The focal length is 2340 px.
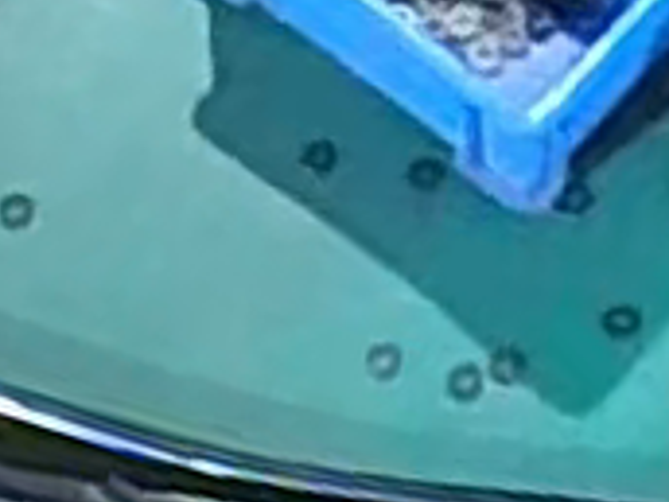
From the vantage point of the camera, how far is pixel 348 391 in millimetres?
646

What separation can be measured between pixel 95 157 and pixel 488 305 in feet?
0.41

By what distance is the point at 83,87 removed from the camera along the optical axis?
700 millimetres

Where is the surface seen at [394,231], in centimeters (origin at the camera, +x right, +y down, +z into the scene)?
(1.7, -0.6, 66.5)

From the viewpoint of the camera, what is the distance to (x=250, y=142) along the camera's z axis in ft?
2.25

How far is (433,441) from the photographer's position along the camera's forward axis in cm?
64.1

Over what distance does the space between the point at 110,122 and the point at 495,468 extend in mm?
157

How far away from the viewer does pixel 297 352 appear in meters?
0.65

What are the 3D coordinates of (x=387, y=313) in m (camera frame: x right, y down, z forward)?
(0.015, 0.017, 0.654)

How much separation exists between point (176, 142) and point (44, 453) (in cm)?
10.4

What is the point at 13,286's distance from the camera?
671mm

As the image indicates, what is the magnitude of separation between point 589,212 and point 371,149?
65mm

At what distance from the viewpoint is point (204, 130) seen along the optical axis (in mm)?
689

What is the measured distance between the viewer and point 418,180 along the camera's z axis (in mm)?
670

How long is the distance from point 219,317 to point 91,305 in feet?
0.12

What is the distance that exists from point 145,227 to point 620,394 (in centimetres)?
14.5

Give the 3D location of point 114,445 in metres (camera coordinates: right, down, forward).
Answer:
(-0.059, 0.053, 0.643)

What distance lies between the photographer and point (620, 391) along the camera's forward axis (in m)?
0.64
